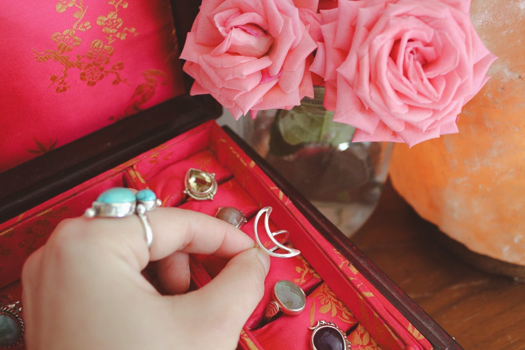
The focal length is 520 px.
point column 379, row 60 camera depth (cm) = 19.4
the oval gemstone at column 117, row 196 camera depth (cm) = 19.4
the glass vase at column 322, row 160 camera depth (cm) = 31.8
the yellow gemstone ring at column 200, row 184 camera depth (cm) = 28.0
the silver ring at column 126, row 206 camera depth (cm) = 19.5
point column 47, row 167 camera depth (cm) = 27.1
